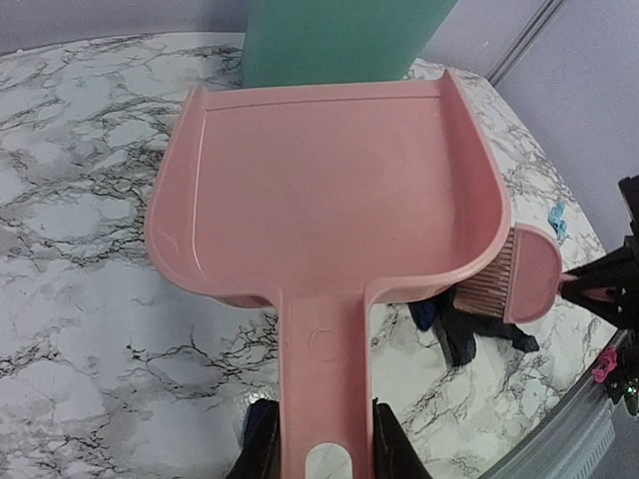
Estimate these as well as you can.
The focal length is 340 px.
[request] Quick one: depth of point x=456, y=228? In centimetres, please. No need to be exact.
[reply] 13
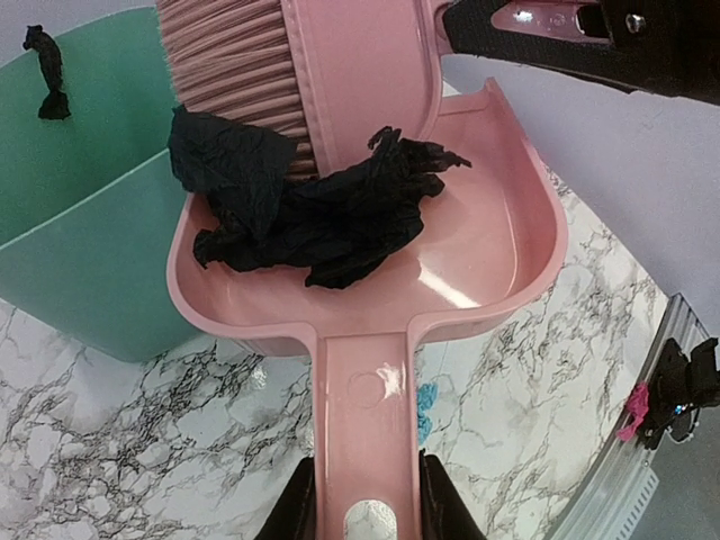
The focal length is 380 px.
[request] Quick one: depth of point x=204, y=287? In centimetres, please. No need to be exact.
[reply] 12
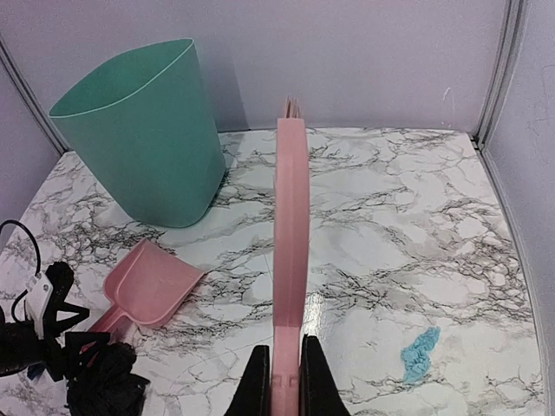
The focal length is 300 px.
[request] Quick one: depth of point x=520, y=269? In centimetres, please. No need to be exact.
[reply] 34
